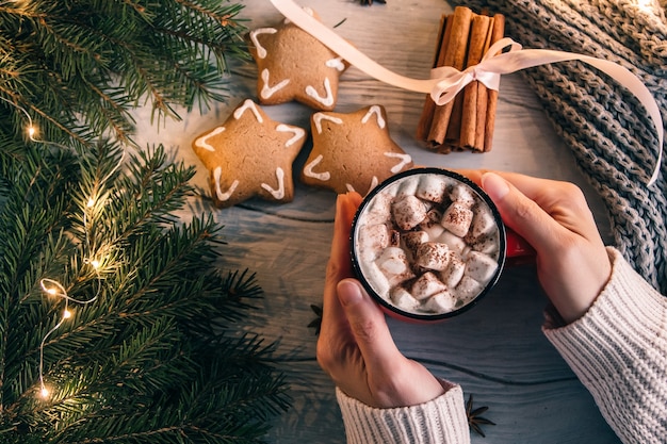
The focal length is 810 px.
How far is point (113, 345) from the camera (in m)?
0.442
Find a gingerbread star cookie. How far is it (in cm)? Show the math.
Pixel: (249, 157)
Opposite edges: (206, 166), (305, 141)
Span in the image = sqrt((305 - 206)**2 + (166 - 141)**2) = 102 px
Actual span ~ 6.3 cm
Distance = focal length * actual span / span in the image = 810 * 6.3 / 102 = 50.0 cm
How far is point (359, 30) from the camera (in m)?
0.520
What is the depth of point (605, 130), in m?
0.497
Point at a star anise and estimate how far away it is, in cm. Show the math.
Pixel: (476, 417)
Opposite edges: (468, 397), (485, 436)
Span in the image = sqrt((485 - 468)**2 + (436 - 397)**2) = 43 px
Actual span ~ 2.6 cm
Distance = focal length * actual span / span in the image = 810 * 2.6 / 43 = 49.0 cm
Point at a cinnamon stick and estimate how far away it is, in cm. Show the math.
Pixel: (454, 62)
Opposite edges: (436, 145), (464, 6)
Span in the image = sqrt((464 - 436)**2 + (145 - 6)**2) = 142 px
Actual span ~ 8.6 cm
Distance = focal length * actual span / span in the image = 810 * 8.6 / 142 = 49.1 cm
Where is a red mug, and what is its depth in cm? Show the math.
Pixel: (404, 229)
Opposite edges: (351, 242), (534, 252)
Span in the image = sqrt((534 - 351)**2 + (252 - 242)**2) = 183 px
Actual span ~ 9.4 cm
Distance = focal length * actual span / span in the image = 810 * 9.4 / 183 = 41.6 cm
